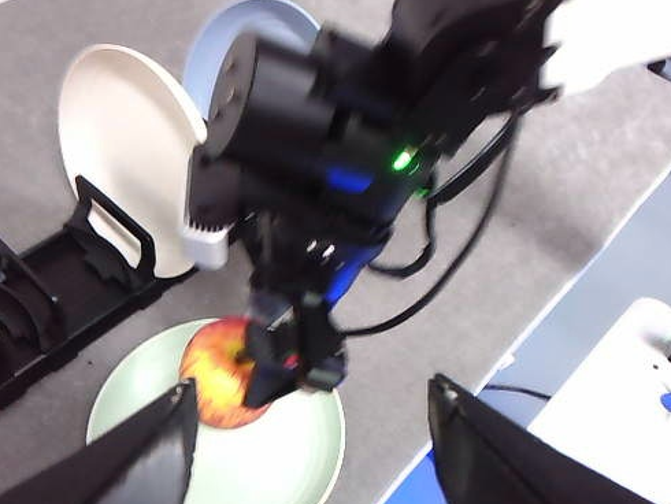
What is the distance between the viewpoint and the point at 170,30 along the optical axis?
839 mm

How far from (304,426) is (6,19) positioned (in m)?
0.671

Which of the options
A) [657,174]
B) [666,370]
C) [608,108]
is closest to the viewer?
[666,370]

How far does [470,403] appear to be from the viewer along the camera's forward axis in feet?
0.375

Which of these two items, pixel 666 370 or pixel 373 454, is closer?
pixel 373 454

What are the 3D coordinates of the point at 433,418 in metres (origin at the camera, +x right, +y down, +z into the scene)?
(0.020, 0.034, 0.128)

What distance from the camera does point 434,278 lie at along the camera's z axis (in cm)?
63.8

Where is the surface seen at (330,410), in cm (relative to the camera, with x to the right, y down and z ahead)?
(-0.4, 13.3, 51.8)

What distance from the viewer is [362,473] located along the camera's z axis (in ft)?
1.661

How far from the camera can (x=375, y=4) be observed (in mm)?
943

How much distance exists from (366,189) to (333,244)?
4.1 cm

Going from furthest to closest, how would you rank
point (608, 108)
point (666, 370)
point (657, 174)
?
point (608, 108), point (657, 174), point (666, 370)

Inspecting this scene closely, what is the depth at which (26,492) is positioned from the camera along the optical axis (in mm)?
83

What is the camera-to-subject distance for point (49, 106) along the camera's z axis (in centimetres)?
72.2

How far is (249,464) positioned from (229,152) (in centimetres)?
30.3

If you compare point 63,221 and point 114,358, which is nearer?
point 114,358

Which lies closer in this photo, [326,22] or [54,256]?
[54,256]

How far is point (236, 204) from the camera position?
321 millimetres

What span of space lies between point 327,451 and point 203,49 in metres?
0.419

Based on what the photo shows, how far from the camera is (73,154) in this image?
583mm

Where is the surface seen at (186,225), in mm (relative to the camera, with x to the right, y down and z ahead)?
(-83, -15, 346)

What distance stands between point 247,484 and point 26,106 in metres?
0.511

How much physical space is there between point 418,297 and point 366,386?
115 millimetres
